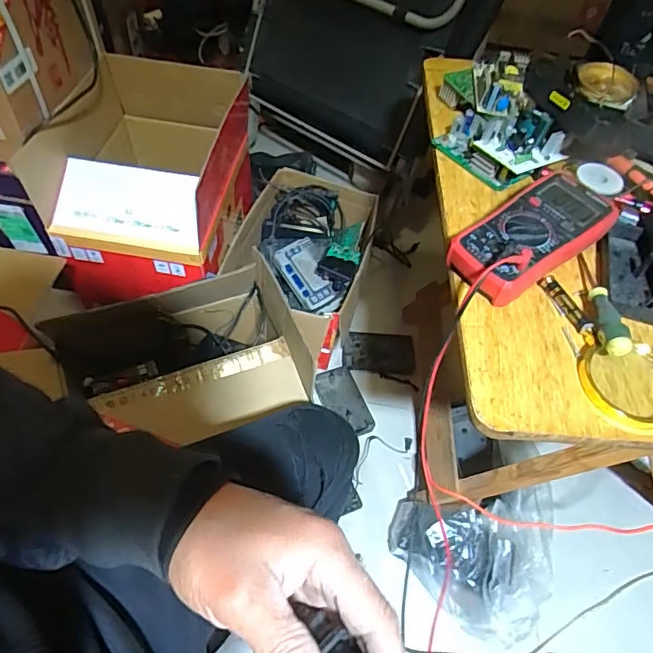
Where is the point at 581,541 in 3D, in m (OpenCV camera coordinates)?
(0.460, 0.388, 0.911)

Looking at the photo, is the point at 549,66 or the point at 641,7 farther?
the point at 641,7

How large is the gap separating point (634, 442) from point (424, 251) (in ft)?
3.040

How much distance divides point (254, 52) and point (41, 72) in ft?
1.759

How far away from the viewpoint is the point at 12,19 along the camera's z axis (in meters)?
0.779

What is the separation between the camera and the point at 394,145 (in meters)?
1.105

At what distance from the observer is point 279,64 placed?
121.7 centimetres

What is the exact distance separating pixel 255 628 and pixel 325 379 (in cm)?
85.0

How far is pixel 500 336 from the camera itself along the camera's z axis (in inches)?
19.67

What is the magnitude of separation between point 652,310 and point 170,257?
0.737m

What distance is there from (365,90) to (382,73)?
5.5 cm

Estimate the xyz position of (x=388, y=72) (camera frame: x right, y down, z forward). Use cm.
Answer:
(13.1, -53.4, 105.8)

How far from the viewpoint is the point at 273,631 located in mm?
226

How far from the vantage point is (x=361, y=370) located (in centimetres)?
109.9

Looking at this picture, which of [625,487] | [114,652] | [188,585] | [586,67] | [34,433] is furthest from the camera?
[625,487]

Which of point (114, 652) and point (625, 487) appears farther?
point (625, 487)

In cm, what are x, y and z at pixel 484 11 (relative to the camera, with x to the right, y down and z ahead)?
(29.2, -58.1, 93.1)

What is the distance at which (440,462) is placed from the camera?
2.891 feet

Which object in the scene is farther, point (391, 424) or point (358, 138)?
point (358, 138)

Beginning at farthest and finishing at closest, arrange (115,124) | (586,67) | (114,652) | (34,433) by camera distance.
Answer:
(115,124) > (586,67) > (114,652) > (34,433)

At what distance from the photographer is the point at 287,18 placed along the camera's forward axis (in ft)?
3.696

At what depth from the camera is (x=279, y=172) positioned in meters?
1.149

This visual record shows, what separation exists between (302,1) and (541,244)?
0.866 m
